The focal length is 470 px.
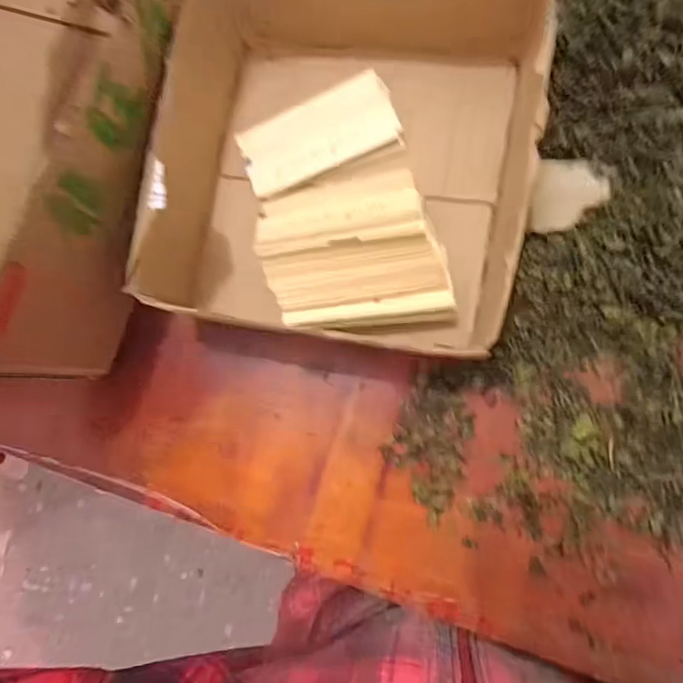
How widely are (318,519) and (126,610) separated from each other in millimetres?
1112

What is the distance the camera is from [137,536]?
1180mm

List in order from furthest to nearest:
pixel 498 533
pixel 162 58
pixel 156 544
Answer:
pixel 156 544, pixel 498 533, pixel 162 58

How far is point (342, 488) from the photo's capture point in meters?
0.338

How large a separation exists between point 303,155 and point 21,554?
1.412 meters

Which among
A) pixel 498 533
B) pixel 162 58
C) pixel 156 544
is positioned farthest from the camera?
pixel 156 544

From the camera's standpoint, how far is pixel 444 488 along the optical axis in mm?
327

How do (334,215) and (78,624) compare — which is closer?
(334,215)

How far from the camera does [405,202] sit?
308 mm

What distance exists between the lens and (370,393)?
1.113ft

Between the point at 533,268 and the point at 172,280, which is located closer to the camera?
the point at 533,268

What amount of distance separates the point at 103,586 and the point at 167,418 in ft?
3.680

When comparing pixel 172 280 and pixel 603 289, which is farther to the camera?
pixel 172 280

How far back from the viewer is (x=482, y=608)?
0.317m

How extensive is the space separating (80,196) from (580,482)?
1.189ft

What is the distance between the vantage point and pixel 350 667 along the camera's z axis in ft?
0.986

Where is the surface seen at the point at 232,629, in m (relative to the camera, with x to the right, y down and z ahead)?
(-0.266, 0.701, 1.139)

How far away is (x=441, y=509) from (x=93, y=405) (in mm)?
272

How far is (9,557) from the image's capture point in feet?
4.065

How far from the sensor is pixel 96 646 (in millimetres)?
1160

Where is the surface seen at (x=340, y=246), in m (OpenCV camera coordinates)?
(-0.001, -0.063, 0.311)

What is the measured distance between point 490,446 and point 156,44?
333 millimetres

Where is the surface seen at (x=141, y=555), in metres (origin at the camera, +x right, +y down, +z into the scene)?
(-0.502, 0.538, 1.173)
